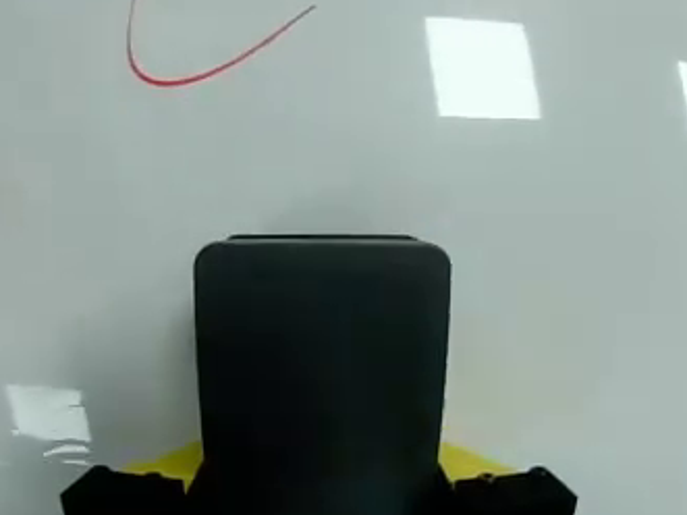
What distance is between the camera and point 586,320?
0.389 feet

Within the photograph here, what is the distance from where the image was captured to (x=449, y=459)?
0.09 m

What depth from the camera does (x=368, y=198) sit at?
0.12m

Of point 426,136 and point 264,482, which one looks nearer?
point 264,482

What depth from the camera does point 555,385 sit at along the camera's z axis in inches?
4.66

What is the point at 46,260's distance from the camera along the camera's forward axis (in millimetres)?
110

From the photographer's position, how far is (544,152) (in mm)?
117

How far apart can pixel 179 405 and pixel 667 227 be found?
16.7 cm

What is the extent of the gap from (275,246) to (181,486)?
0.05 meters

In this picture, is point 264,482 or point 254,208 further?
point 254,208

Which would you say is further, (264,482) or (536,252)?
(536,252)

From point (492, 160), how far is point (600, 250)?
4.5 cm

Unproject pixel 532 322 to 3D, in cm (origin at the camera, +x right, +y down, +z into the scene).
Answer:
(5.5, 1.8, 11.8)

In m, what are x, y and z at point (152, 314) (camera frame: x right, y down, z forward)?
(-0.053, 0.015, 0.112)

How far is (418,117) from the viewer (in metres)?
0.12

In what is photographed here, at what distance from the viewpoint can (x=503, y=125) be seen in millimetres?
116

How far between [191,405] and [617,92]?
0.17 meters
